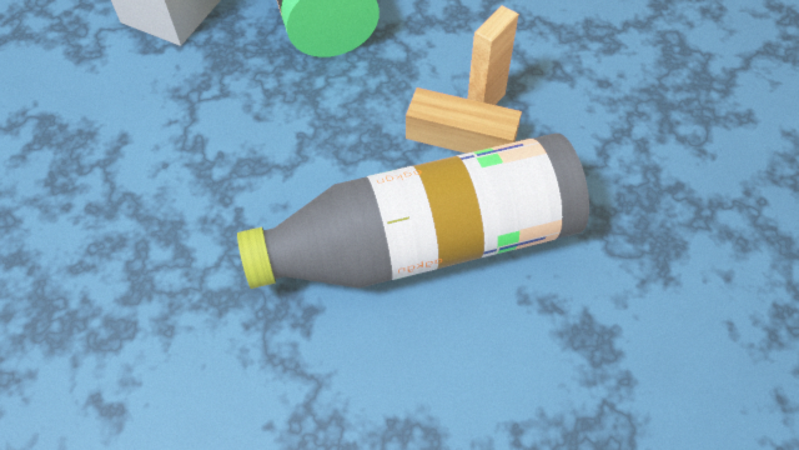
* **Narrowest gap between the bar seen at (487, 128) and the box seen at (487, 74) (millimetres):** 4
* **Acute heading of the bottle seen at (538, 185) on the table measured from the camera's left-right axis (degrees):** 15
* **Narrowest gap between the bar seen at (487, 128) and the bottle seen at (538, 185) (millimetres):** 11
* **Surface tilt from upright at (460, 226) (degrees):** 42
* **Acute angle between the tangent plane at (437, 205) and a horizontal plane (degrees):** 22
